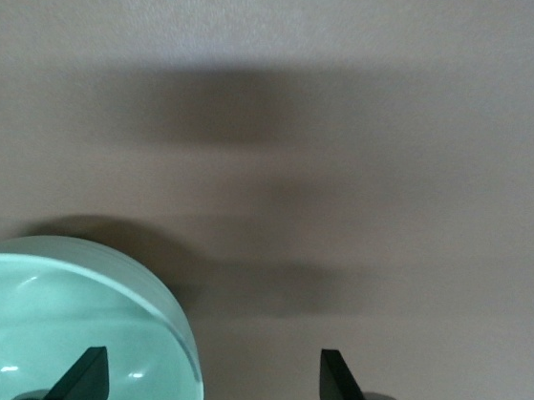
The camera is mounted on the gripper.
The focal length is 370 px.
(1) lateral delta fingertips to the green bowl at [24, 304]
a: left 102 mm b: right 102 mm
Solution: a
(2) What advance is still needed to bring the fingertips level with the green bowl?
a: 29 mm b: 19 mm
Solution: a
